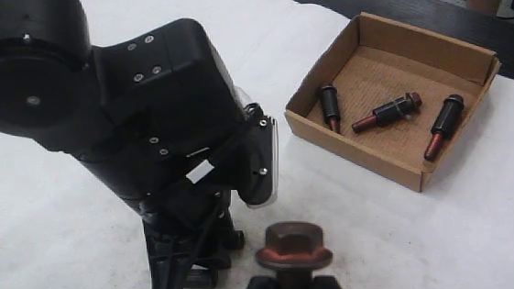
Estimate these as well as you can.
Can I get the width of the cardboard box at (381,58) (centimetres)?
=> 16.2 cm.
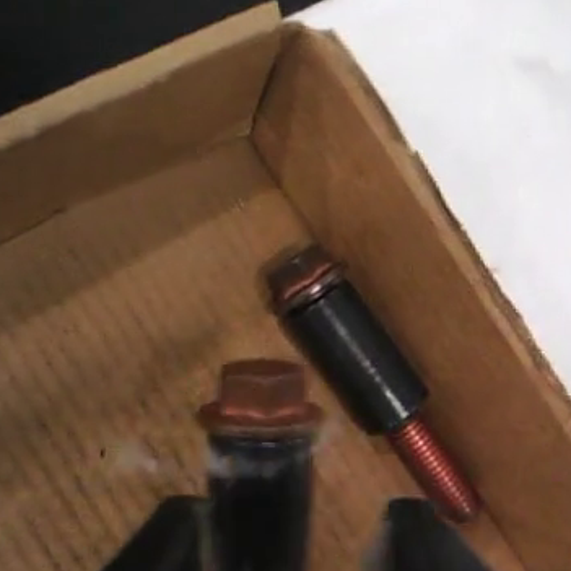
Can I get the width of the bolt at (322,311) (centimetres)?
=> 1.9 cm.
